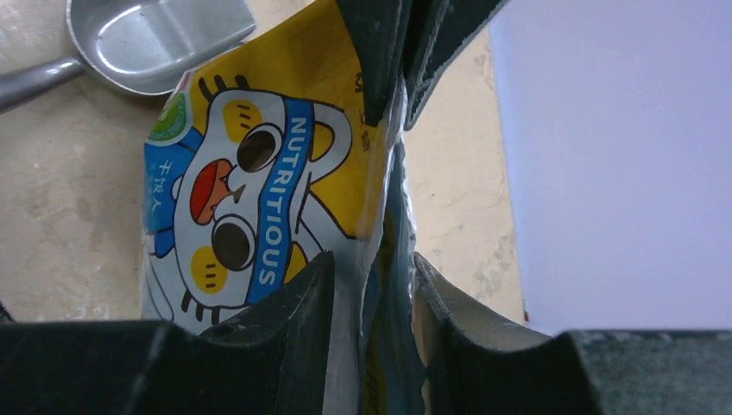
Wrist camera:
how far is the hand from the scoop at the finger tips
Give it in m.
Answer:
Roughly 0.286 m
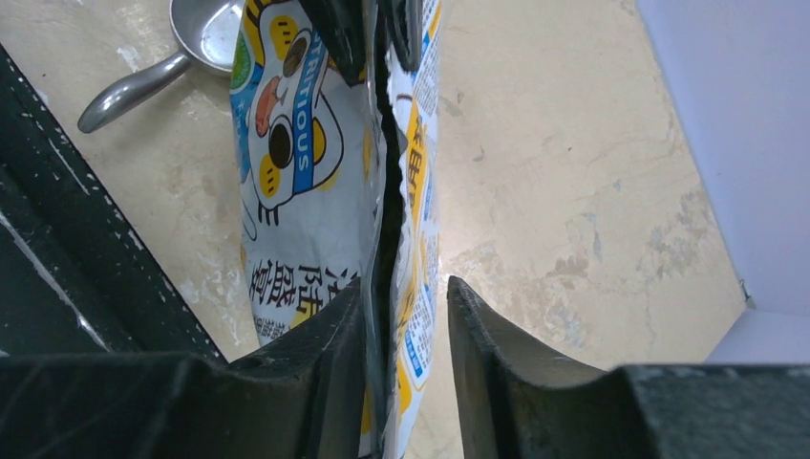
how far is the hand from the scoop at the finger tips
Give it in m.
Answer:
Roughly 0.352 m
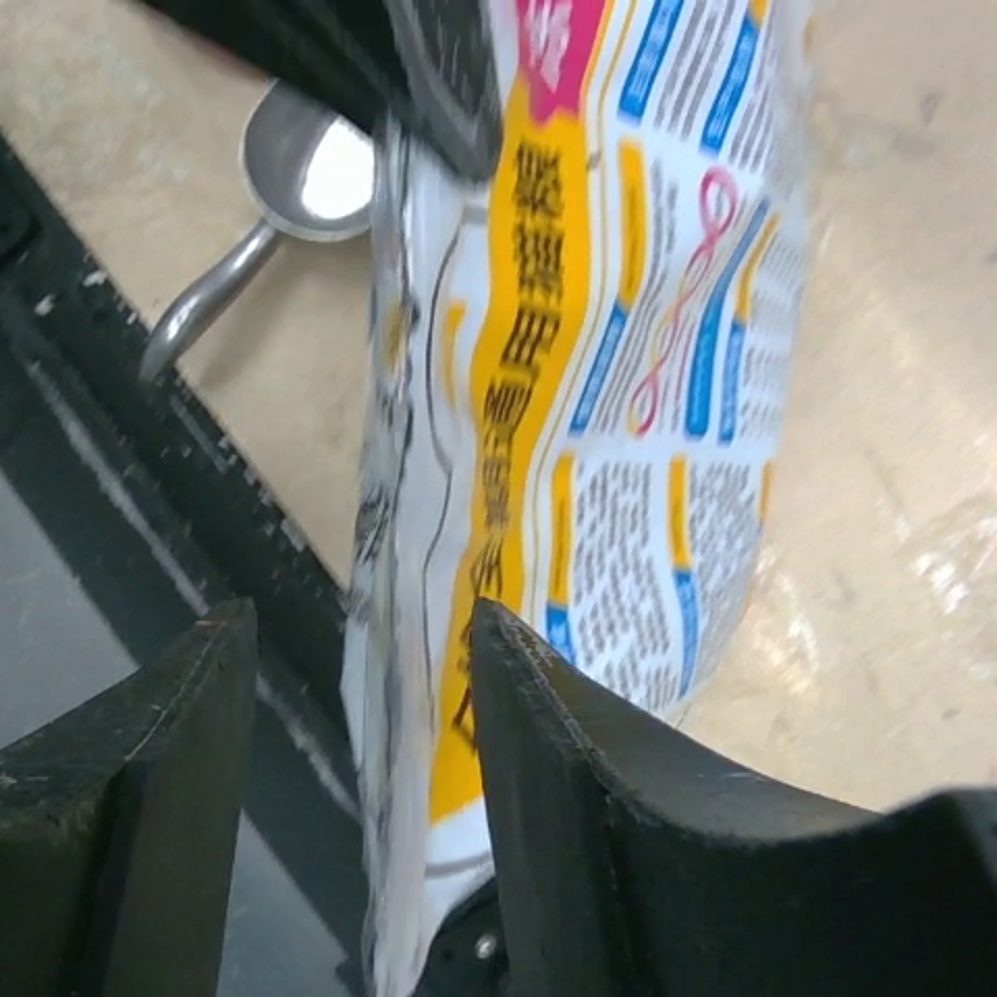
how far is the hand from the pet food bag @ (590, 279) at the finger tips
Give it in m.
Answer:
Roughly 0.117 m
